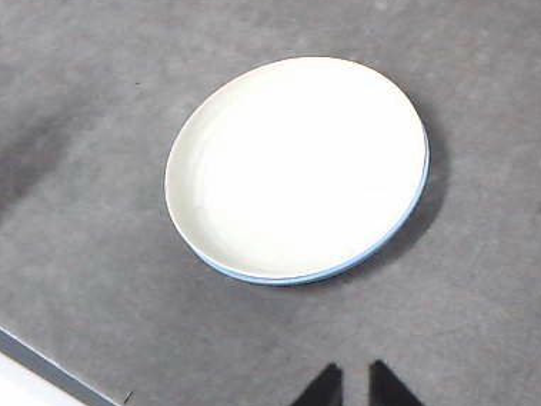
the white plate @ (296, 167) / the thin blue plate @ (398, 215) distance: 10.7cm.
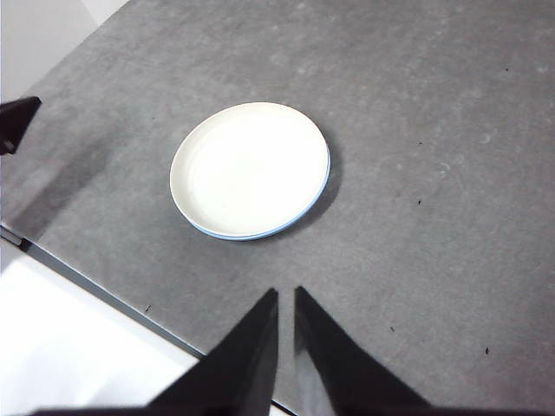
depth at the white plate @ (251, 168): 51.1cm.
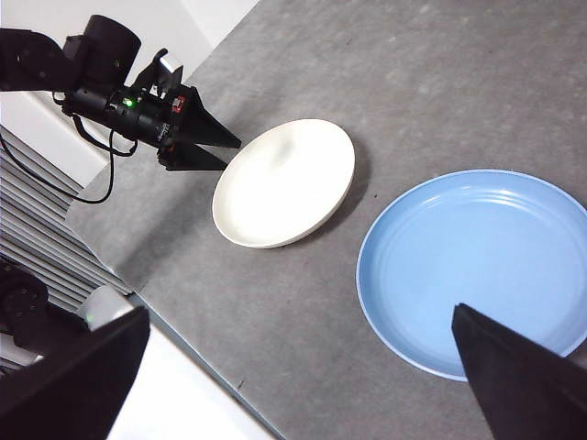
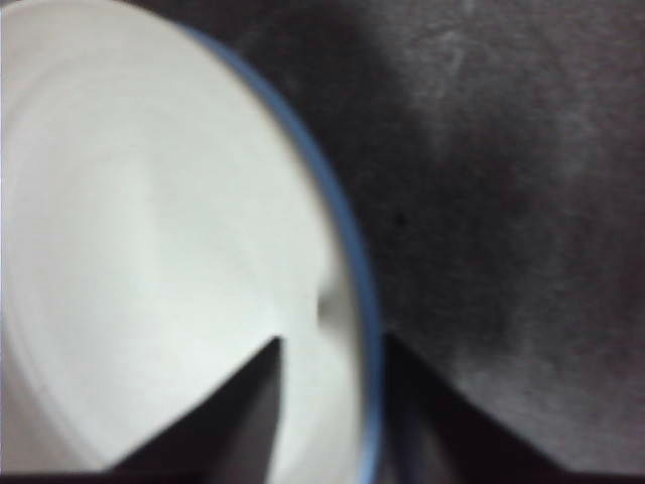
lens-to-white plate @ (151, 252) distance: 17.7cm.
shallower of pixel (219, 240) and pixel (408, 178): Pixel (408, 178).
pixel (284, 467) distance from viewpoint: 15.3cm.
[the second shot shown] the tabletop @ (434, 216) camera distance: 42.8cm.
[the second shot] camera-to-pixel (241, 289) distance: 43.3cm.
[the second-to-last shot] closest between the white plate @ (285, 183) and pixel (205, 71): The white plate @ (285, 183).
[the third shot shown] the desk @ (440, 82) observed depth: 51.8cm.
